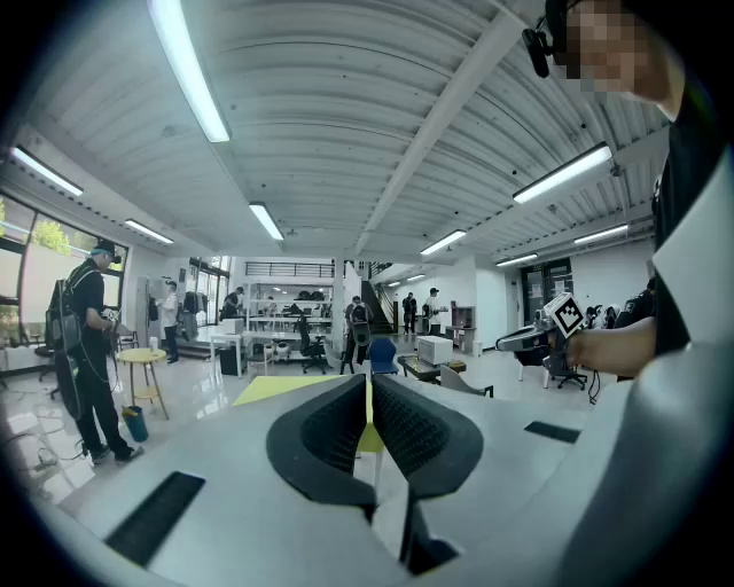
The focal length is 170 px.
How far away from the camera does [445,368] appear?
4.900 ft

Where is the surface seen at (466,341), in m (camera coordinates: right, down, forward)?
(3.056, 1.583, 4.915)

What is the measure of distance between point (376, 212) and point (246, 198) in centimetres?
206.4

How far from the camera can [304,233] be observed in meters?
3.892

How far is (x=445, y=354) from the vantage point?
1976 mm

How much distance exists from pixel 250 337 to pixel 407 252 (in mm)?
4966

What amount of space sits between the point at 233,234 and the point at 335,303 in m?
3.146

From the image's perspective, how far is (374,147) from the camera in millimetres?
1620

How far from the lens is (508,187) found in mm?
1998

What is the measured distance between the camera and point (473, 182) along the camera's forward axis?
206.3 cm

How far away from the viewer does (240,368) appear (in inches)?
106.91

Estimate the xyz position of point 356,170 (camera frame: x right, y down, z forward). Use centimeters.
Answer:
(-16.2, -156.9, 198.9)

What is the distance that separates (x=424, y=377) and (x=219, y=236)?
5.231 metres

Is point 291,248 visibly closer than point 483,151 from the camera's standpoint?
No

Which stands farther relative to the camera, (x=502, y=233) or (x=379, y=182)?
(x=502, y=233)

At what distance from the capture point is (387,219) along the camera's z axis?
3.326 metres

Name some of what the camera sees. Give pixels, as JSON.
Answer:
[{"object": "yellow sheet", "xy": [282, 388]}]

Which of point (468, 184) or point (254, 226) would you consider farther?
point (254, 226)
